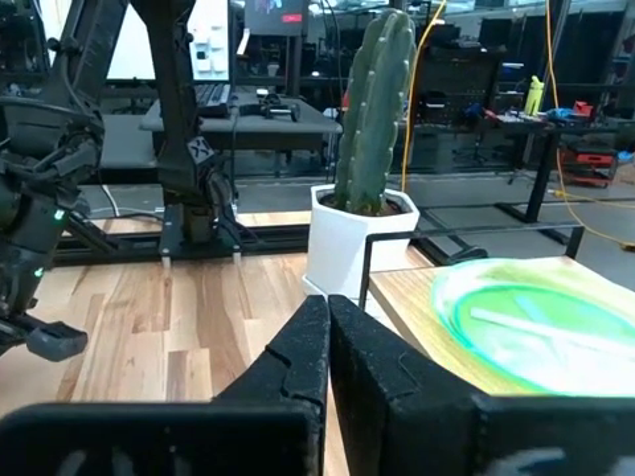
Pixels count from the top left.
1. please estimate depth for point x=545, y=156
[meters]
The depth is 3.001 meters.
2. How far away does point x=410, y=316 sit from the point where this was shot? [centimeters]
That's 30.1 centimeters.
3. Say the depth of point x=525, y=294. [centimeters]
Close to 33.2 centimeters.
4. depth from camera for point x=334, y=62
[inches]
The depth is 137.5 inches.
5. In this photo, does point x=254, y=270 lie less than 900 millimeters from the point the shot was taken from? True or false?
true
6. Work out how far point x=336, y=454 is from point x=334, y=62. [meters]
It's about 3.516 meters.
